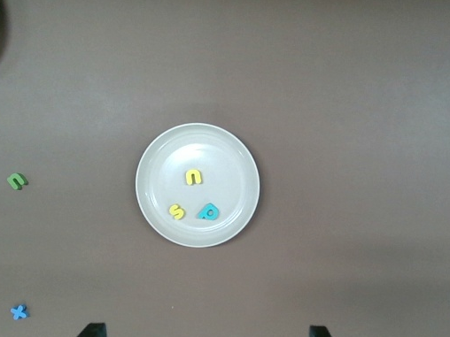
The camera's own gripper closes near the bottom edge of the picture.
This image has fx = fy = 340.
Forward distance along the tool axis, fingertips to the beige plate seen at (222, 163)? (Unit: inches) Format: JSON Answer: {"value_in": 16.0}
